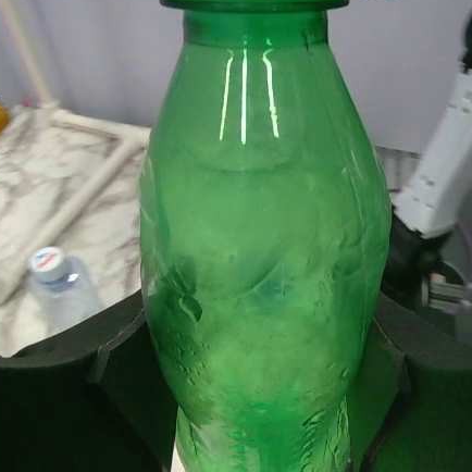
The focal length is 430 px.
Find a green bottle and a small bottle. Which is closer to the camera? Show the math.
Green bottle: pixel (264, 200), depth: about 7.1 cm
Small bottle: pixel (61, 286), depth: about 43.2 cm
Depths: 7.1 < 43.2
Answer: green bottle
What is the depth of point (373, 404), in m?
0.089
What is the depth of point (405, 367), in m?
0.067
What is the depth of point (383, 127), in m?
0.818
